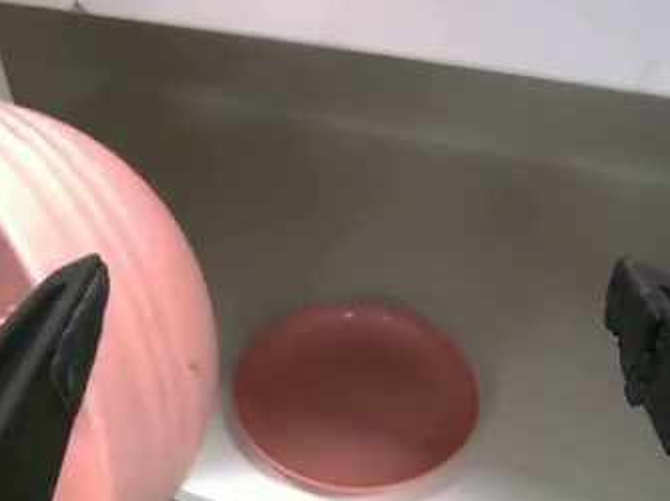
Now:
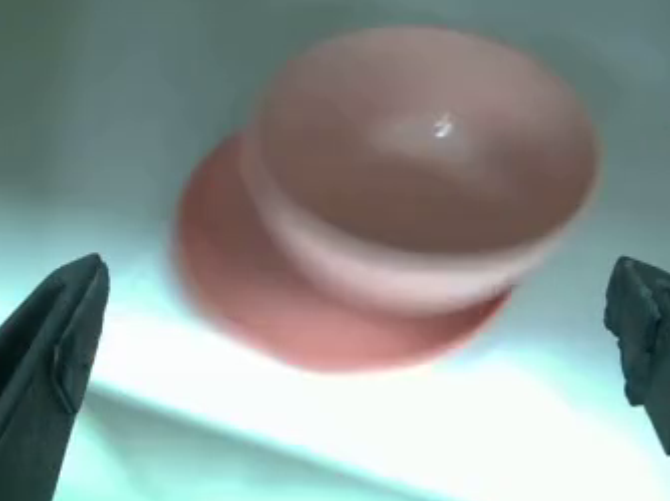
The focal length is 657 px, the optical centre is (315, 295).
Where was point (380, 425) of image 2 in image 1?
out of view
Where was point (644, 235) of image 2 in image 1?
[563, 411]
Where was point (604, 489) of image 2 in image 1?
out of view
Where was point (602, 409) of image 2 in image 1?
out of view
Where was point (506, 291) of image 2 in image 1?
[465, 443]
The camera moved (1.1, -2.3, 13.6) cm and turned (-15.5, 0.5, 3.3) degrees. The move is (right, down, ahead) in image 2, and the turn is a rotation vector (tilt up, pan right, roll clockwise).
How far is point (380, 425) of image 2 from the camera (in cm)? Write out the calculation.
In image 1: out of view, so can't triangulate
Depth by eye: about 25.9 cm
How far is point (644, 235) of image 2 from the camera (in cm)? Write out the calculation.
In image 1: (563, 411)
Lens distortion: small
Without the rotation = (563, 411) rotated by (15.5, -0.5, -3.3) degrees = (556, 218)
Parallax in x = 556 - 644 = -88 px
Pixels from centre = 556 - 315 = 241 px
Depth = (focal length * move right - pixels from centre * move ahead) / parallax = (657 * 1.1 - 241 * 13.6) / (-88) = (722.7 - 3277.6) / (-88) = -2554.9 / (-88) = 29.0 cm
